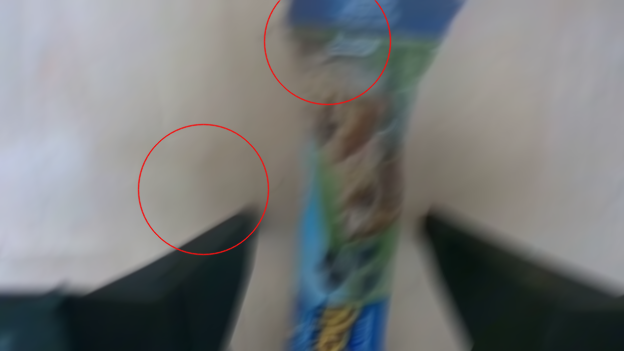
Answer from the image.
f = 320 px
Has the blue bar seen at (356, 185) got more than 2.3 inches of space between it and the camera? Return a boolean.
true
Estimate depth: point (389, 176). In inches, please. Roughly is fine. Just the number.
3
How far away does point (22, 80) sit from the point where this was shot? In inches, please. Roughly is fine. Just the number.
3
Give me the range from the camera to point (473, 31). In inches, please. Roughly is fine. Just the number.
3
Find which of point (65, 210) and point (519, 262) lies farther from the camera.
point (65, 210)
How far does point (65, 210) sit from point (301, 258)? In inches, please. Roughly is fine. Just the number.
3
